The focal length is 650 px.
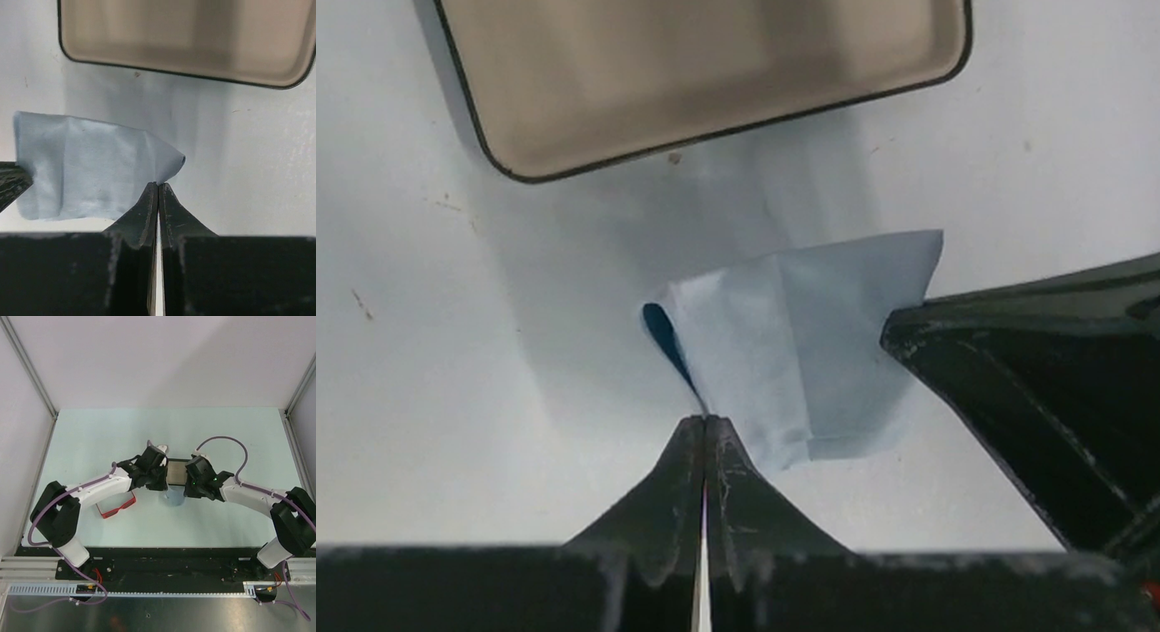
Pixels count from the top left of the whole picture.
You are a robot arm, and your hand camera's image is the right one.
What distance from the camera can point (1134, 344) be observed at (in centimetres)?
13.4

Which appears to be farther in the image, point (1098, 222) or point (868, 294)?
point (1098, 222)

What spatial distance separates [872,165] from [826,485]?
0.417 feet

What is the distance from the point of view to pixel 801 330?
0.197 m

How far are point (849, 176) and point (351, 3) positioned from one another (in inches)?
6.31

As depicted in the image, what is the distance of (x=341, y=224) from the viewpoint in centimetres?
17.9

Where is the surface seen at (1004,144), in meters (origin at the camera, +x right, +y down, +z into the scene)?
(0.103, -0.067, 0.257)

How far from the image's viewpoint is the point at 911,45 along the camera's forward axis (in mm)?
231

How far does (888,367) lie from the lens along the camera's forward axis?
0.199 meters

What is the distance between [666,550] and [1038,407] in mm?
119

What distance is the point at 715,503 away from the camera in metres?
0.092

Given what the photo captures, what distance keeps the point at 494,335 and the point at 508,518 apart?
0.065 meters

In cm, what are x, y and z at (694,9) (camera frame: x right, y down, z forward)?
(-1.4, -9.4, 20.1)

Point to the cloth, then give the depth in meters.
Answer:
[799, 359], 0.199 meters

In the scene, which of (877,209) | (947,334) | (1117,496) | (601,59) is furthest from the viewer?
(877,209)

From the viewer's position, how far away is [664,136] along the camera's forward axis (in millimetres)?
207

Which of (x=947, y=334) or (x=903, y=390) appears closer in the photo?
(x=947, y=334)

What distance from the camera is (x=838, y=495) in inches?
10.57
